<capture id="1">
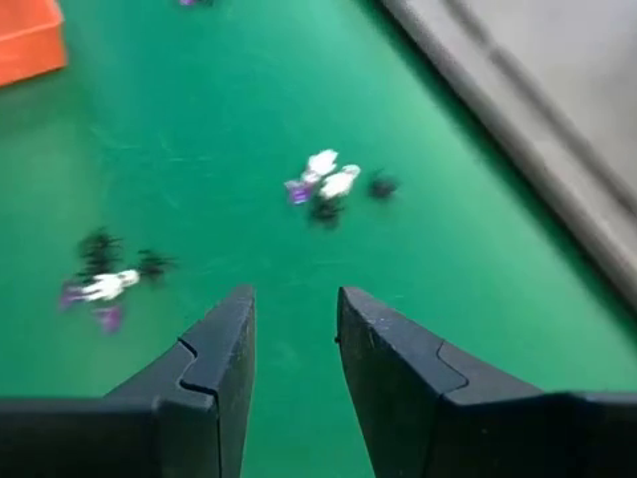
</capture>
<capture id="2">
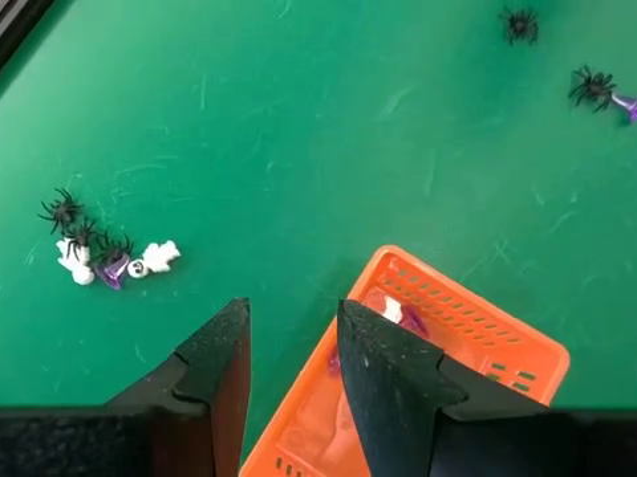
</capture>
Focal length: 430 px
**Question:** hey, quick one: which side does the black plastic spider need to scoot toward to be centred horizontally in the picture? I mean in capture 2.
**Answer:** left

